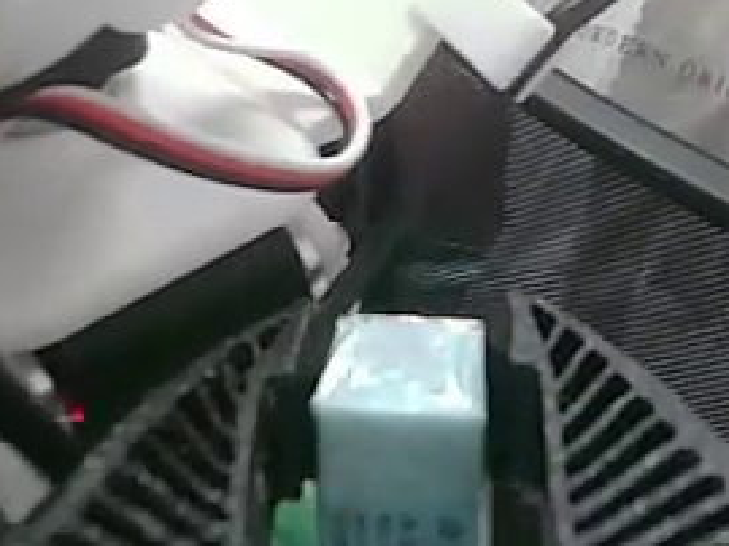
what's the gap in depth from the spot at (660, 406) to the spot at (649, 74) By about 69.2 cm.
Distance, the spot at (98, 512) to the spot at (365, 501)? They're about 2.8 cm apart.
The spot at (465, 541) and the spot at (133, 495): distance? Best guess: 3.4 cm.
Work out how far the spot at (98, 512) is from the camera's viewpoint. Maybe 10.3 cm.
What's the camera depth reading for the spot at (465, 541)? It's about 12.2 cm away.
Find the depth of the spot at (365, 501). Looks like 12.1 cm.
